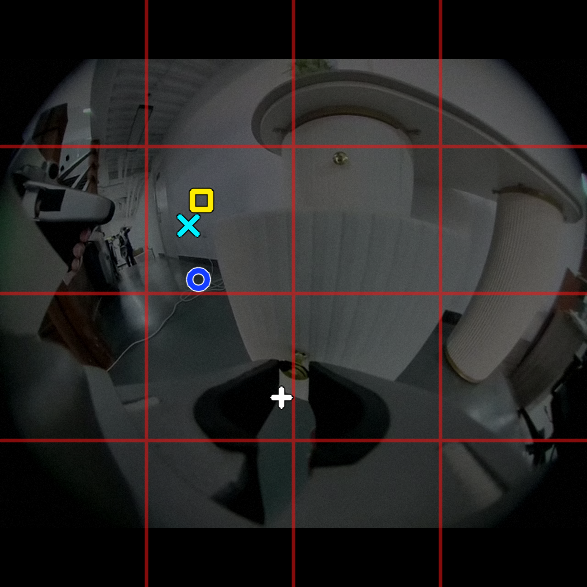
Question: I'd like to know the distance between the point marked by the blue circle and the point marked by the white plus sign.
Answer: 1344 mm

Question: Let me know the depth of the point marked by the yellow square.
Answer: 1182 mm

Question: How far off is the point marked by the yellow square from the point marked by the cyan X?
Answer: 523 mm

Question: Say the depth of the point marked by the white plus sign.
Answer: 438 mm

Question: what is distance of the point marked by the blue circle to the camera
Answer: 1248 mm

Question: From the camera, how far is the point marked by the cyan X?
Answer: 1492 mm

